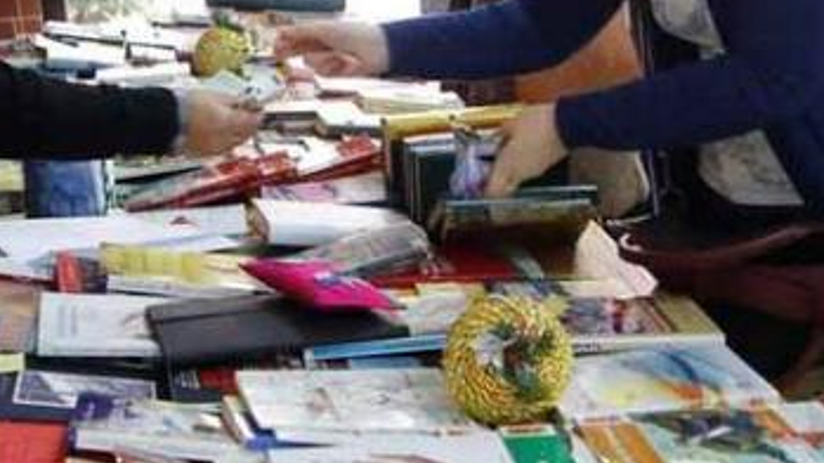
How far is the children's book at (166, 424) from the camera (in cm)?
149.9
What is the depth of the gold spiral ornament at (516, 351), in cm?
151.2
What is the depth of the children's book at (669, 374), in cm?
158.3
